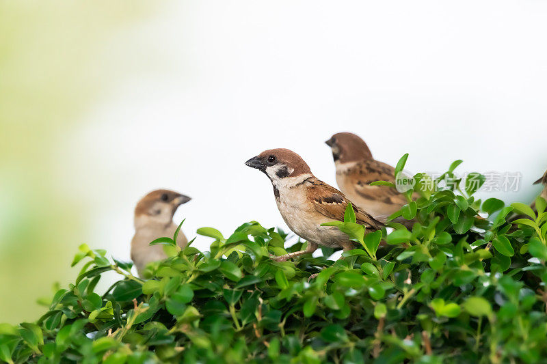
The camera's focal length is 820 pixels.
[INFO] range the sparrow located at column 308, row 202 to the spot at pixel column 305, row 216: 1 centimetre
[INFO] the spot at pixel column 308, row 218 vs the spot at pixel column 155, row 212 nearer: The spot at pixel column 308, row 218
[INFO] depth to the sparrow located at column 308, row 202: 39 centimetres
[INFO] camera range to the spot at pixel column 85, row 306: 34 centimetres
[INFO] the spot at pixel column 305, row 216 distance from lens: 38 centimetres
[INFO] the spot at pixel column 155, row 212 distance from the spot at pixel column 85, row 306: 15 centimetres
